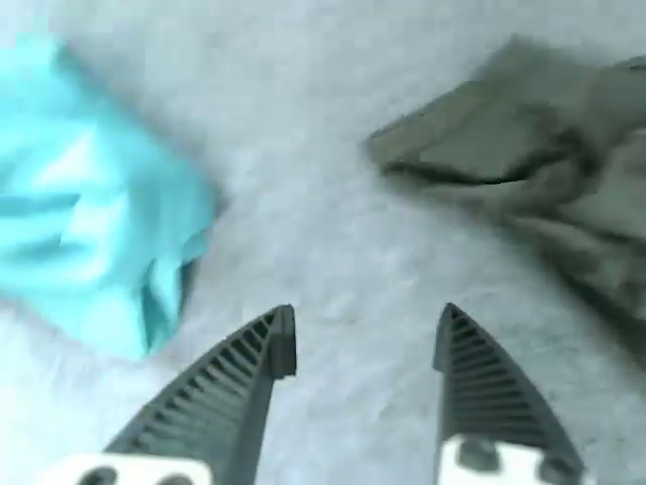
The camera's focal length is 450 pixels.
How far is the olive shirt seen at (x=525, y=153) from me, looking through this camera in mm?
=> about 263 mm
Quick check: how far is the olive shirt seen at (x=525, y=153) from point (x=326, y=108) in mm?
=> about 118 mm
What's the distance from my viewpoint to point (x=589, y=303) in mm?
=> about 262 mm
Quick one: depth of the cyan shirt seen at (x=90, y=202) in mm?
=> about 220 mm
